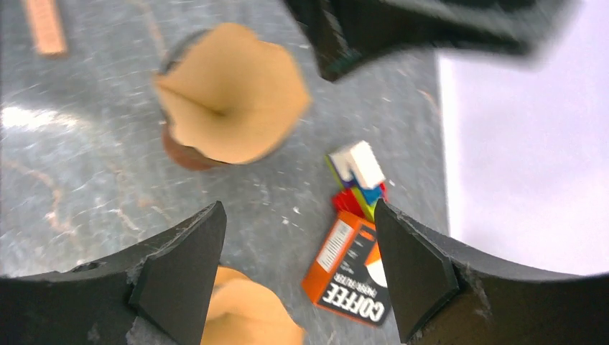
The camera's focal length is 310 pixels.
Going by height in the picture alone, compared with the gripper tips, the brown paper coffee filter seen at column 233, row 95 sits higher.
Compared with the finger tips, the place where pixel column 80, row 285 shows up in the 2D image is lower.
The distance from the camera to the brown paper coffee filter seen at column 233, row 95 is 0.291 metres.
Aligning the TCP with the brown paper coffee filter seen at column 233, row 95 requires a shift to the left.
